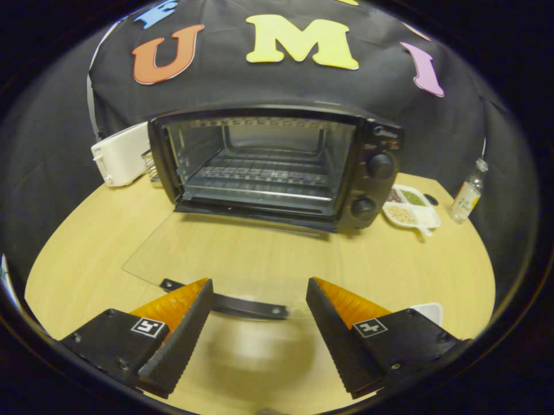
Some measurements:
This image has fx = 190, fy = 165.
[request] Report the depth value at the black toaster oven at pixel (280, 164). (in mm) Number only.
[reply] 408
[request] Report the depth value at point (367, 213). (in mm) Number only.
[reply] 247
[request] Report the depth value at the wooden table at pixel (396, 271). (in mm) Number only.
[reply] 224
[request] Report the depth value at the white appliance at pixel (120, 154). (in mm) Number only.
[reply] 344
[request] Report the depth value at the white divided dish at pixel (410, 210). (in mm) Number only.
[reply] 316
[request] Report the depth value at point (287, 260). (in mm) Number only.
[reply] 249
